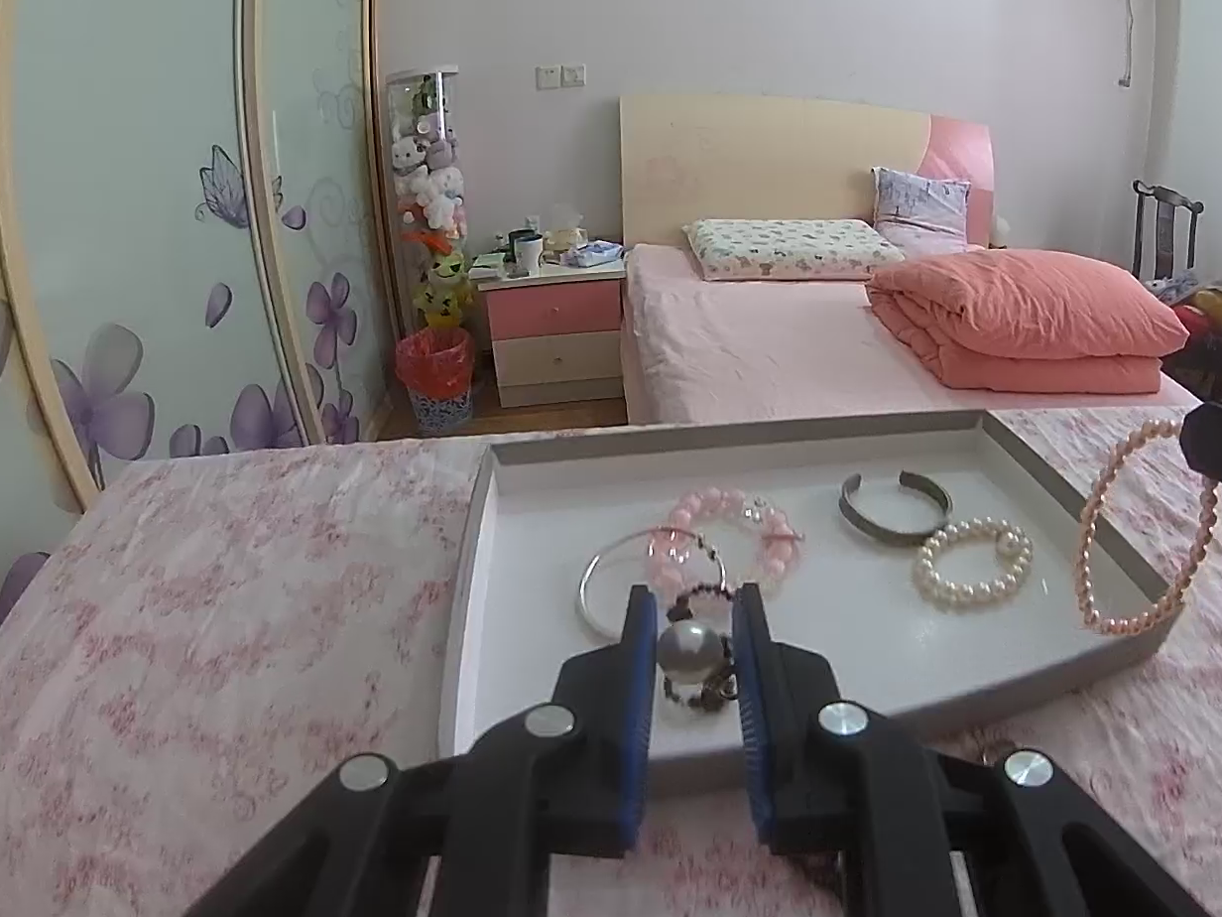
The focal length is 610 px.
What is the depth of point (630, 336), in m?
1.711
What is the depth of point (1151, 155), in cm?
217.2
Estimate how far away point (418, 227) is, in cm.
178.3
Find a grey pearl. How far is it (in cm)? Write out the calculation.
Location: (688, 652)
Edge pixels: (670, 625), (709, 676)
Size in the image = sqrt((709 - 670)^2 + (676 - 625)^2) = 64 px
Real size ≈ 1.3 cm
Depth = focal length * real size / size in the image = 610 * 1.3 / 64 = 12.4 cm
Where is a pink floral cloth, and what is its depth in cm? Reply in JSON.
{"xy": [237, 625], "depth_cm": 24.4}
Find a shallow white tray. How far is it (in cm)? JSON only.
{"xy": [550, 500], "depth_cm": 34.1}
